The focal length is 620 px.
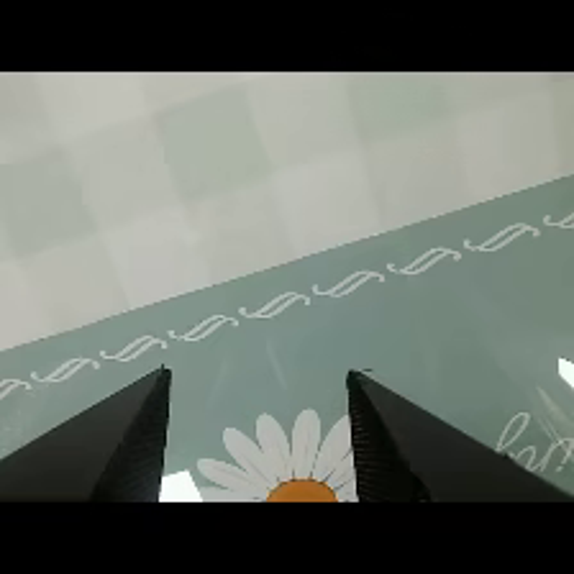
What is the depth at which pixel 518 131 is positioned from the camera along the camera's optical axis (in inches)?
9.98

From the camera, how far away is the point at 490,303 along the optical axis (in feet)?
0.921

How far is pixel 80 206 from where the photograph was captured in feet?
0.861

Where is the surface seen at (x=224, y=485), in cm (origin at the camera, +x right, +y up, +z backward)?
(-2.2, -9.6, -31.3)

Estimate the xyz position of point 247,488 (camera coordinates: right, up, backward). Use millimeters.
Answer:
(-10, -98, -314)

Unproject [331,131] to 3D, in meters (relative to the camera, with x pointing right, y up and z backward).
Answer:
(0.026, 0.068, -0.252)

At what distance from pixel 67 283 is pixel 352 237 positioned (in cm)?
12.8

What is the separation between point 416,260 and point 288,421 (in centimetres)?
9.9

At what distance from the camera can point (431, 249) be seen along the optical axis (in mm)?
271

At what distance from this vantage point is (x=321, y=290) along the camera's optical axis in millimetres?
277

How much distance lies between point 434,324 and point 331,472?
9.3 centimetres

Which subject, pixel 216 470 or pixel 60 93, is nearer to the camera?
pixel 60 93

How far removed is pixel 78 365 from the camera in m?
0.289

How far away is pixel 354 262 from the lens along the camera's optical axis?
0.273 meters

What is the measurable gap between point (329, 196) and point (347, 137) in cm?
2.5

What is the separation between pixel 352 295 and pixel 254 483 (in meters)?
0.111

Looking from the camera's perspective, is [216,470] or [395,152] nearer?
[395,152]

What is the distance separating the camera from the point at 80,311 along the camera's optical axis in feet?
0.916

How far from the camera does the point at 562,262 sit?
27.4 centimetres

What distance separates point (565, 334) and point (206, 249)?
170mm
